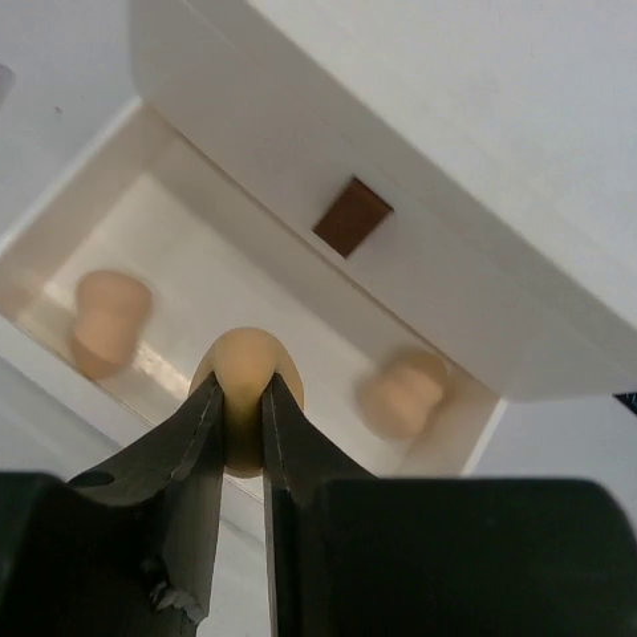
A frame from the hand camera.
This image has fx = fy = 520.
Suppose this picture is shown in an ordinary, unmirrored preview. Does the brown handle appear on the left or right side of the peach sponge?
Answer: right
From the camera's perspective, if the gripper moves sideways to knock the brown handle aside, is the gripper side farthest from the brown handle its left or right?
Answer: left
